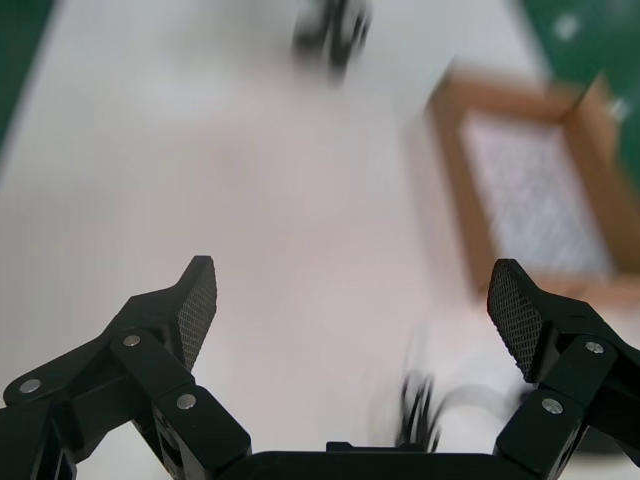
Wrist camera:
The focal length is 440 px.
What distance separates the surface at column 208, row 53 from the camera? 462 mm
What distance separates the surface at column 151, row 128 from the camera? 407 mm
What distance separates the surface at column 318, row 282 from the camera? 365 mm
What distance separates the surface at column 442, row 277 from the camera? 387 mm
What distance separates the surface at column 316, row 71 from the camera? 479 mm
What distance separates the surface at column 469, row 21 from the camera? 583 mm
